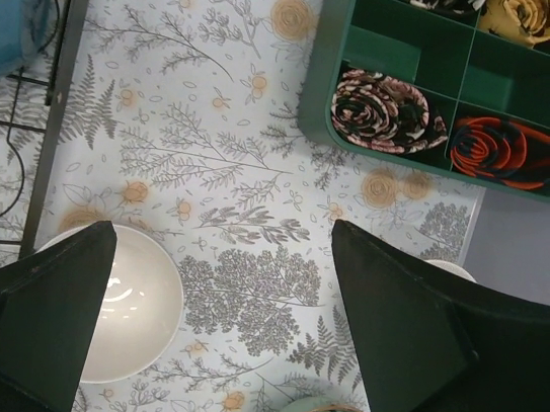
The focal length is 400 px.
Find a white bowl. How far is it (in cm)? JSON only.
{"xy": [141, 311], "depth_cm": 33.3}
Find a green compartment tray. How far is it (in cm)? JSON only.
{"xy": [474, 73], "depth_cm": 39.5}
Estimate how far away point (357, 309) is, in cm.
12.0
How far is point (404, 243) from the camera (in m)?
0.399
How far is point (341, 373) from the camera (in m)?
0.397
